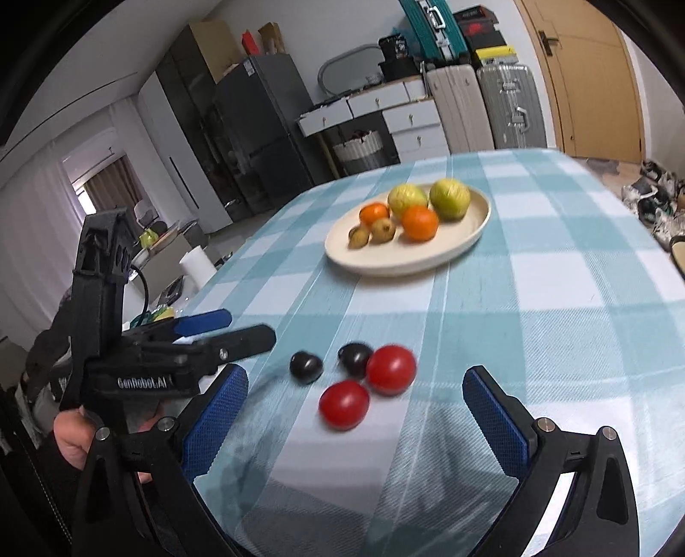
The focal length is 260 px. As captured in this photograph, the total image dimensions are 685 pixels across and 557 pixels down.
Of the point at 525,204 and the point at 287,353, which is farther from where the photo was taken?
the point at 525,204

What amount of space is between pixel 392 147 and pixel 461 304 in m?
1.866

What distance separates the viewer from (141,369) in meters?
0.098

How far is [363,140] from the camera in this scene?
157.5 cm

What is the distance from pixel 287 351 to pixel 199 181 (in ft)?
10.666

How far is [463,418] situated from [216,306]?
364 millimetres

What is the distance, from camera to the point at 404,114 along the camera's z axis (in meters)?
1.362

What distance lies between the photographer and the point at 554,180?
0.954ft

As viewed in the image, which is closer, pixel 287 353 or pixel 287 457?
pixel 287 457

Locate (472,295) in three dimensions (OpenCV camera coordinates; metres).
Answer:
(0.096, -0.001, 0.200)

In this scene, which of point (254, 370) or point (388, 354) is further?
point (254, 370)

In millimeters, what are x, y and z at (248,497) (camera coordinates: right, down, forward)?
(-73, 139, 131)

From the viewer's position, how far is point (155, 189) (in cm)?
249.1

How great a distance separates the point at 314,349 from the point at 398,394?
89 millimetres

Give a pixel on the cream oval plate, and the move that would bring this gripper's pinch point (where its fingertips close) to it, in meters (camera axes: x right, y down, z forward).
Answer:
(428, 262), offset (0.063, -0.066, 0.091)

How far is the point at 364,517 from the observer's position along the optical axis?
10.6 cm

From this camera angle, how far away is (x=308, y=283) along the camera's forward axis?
307 millimetres

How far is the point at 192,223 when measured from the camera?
153.2 centimetres
